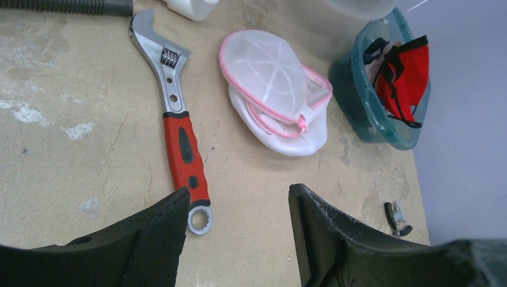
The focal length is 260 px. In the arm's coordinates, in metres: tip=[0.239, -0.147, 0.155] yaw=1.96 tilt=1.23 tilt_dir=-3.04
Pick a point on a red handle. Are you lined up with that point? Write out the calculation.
Red handle: pixel (185, 159)
Going straight down, the gripper lands at: (157, 204)
Error right in the picture ≈ 0.019 m
Error up in the picture ≈ 0.046 m
Picture right, in the arm's axes = (cos(yaw), sin(yaw)) = (cos(1.96), sin(1.96)) = (-0.379, 0.925)
Picture up, in the arm's axes = (-sin(yaw), cos(yaw)) = (-0.925, -0.379)
Move = error right × picture right + error up × picture up = 0.019 × (-0.379, 0.925) + 0.046 × (-0.925, -0.379) = (-0.050, 0.000) m
New position = tip + move = (0.239, -0.147) + (-0.050, 0.000) = (0.189, -0.147) m
Length of the move = √((-0.050)² + 0.000²) = 0.050 m
Lined up (within 0.02 m)? 0.050 ≥ 0.02, so no
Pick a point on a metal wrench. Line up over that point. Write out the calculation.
Metal wrench: pixel (166, 55)
Going straight down, the gripper lands at: (157, 204)
Error right in the picture ≈ -0.014 m (measured in the arm's xy plane; from this camera angle, the point appears right of the landing spot)
Error up in the picture ≈ 0.161 m
Picture right, in the arm's axes = (cos(yaw), sin(yaw)) = (cos(1.96), sin(1.96)) = (-0.379, 0.925)
Picture up, in the arm's axes = (-sin(yaw), cos(yaw)) = (-0.925, -0.379)
Move = error right × picture right + error up × picture up = -0.014 × (-0.379, 0.925) + 0.161 × (-0.925, -0.379) = (-0.144, -0.074) m
New position = tip + move = (0.239, -0.147) + (-0.144, -0.074) = (0.095, -0.221) m
Length of the move = √((-0.144)² + (-0.074)²) = 0.162 m
Lined up to begin with (within 0.02 m)? 0.162 ≥ 0.02, so no
